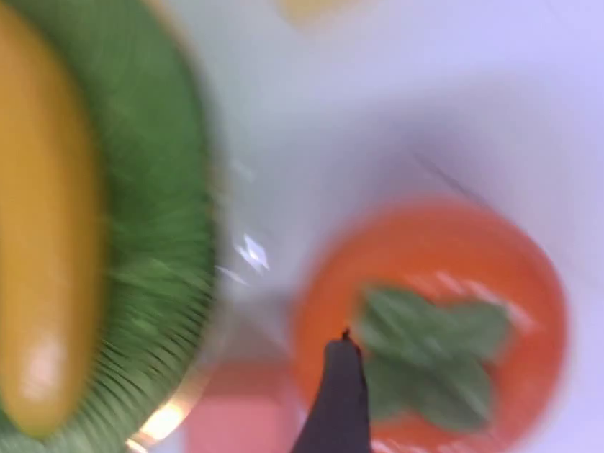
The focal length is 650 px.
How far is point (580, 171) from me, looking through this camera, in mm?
216
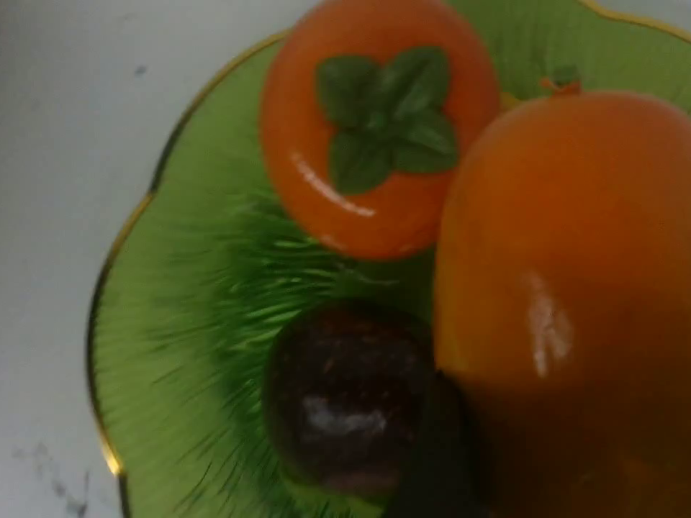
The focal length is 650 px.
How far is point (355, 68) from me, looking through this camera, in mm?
204
